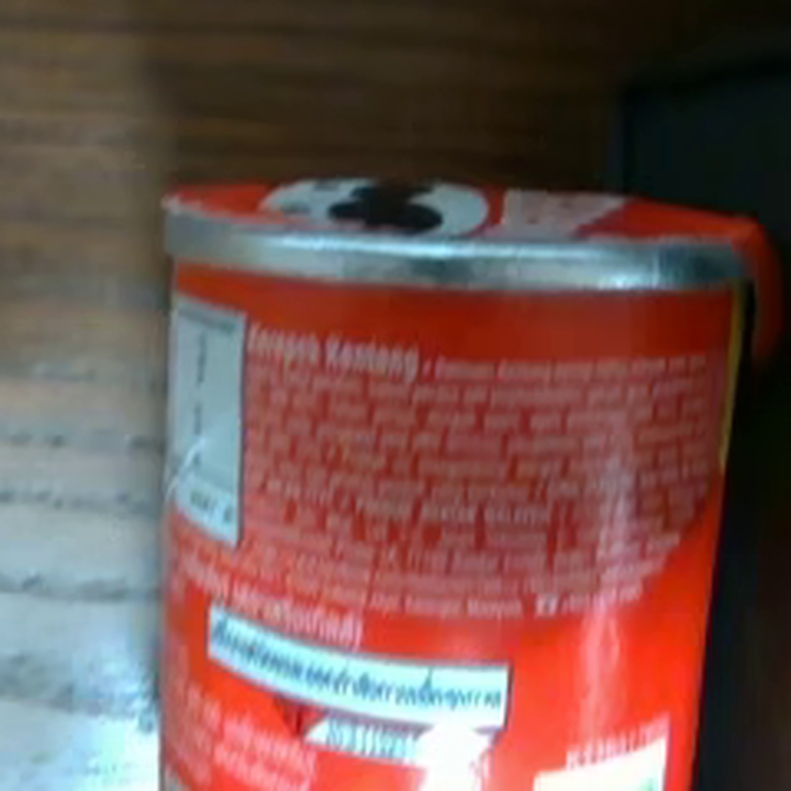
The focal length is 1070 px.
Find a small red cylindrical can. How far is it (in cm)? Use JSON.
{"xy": [456, 357], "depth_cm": 9.8}
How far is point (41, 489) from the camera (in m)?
0.16
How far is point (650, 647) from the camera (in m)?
0.11
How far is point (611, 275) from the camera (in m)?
0.10
